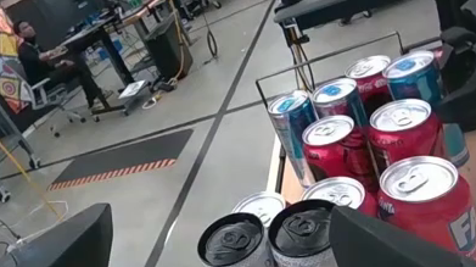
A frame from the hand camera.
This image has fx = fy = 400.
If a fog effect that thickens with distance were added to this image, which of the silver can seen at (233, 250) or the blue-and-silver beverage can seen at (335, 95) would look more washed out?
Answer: the blue-and-silver beverage can
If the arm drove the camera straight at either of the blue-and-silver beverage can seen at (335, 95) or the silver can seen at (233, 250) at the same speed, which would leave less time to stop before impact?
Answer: the silver can
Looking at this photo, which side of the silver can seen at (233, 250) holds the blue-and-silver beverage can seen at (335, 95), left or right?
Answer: right
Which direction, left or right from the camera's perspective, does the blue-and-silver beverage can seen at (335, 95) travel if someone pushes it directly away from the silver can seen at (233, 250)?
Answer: right
